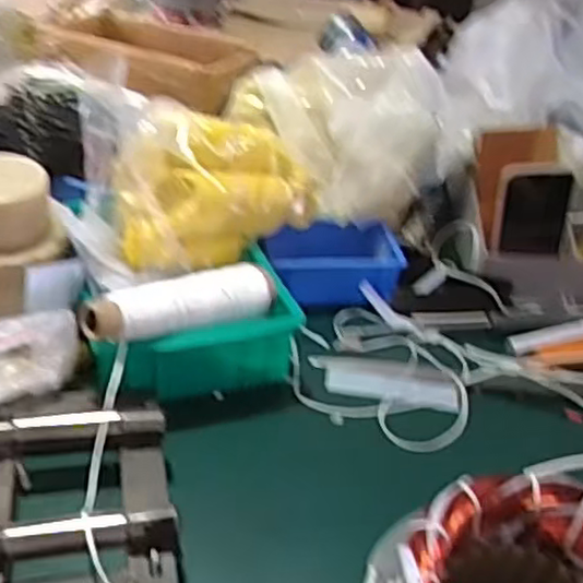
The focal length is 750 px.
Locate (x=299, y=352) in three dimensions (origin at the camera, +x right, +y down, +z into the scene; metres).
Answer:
(0.008, 0.058, 0.716)

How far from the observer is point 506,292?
0.803 m

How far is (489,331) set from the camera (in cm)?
78.0

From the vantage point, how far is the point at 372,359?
722mm

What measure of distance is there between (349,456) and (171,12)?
125.9 cm

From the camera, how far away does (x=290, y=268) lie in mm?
754

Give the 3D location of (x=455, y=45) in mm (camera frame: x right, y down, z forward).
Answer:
(200, -300, 917)

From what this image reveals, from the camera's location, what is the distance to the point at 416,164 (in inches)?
31.97

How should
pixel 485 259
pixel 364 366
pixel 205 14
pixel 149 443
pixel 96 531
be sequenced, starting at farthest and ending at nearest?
1. pixel 205 14
2. pixel 485 259
3. pixel 364 366
4. pixel 149 443
5. pixel 96 531

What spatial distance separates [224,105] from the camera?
933 mm

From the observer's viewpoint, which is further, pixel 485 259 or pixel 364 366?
pixel 485 259

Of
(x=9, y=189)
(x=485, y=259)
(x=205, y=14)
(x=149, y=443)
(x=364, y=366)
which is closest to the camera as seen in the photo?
(x=149, y=443)

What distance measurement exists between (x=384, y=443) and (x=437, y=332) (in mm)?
182

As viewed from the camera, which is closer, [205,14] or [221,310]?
[221,310]

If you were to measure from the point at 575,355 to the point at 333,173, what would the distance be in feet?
1.036

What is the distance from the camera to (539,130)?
81.7 centimetres

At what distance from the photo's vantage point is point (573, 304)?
2.751 feet

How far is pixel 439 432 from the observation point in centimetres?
64.8

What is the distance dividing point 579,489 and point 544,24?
25.35 inches

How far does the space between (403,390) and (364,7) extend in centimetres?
118.6

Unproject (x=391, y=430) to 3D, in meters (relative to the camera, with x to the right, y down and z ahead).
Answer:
(0.086, 0.120, 0.639)

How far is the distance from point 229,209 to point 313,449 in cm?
22.7

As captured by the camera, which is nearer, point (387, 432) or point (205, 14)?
point (387, 432)
